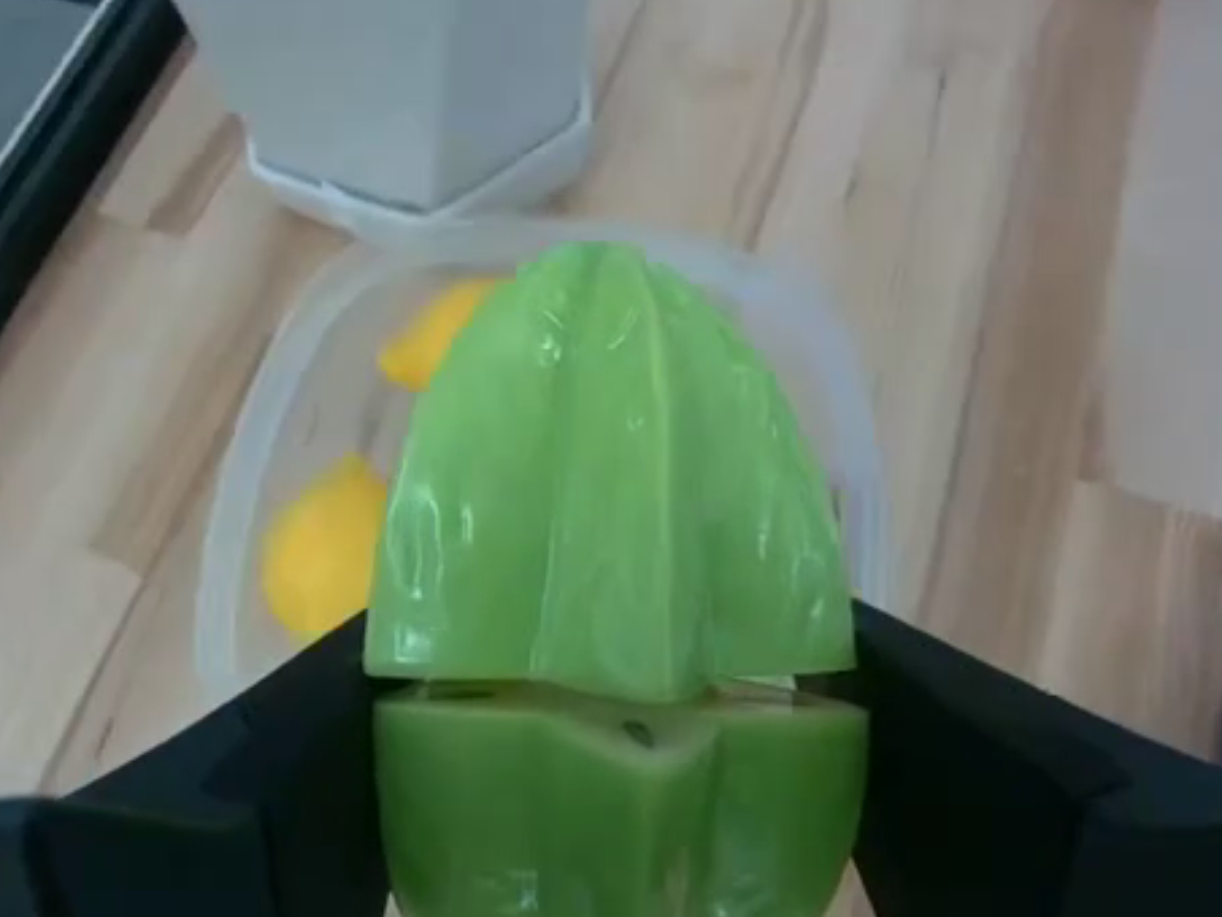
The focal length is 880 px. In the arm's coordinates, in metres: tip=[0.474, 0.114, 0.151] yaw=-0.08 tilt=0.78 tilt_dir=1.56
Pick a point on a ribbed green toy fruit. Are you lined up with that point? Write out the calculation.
Ribbed green toy fruit: pixel (615, 566)
Going straight down, the gripper lands at: (605, 630)
Error right in the picture ~ 0.000 m
Error up in the picture ~ -0.003 m
Picture right, in the arm's axes = (cos(yaw), sin(yaw)) = (cos(-0.08), sin(-0.08)) = (0.997, -0.080)
Picture up, in the arm's axes = (-sin(yaw), cos(yaw)) = (0.080, 0.997)
Move = error right * picture right + error up * picture up = 0.000 * (0.997, -0.080) + (-0.003) * (0.080, 0.997) = (0.000, -0.003) m
Target = tip + move = (0.474, 0.114) + (0.000, -0.003) = (0.474, 0.111) m
Distance to move = sqrt(0.000**2 + (-0.003)**2) = 0.003 m
Lined up (within 0.02 m)? 0.003 < 0.02, so yes
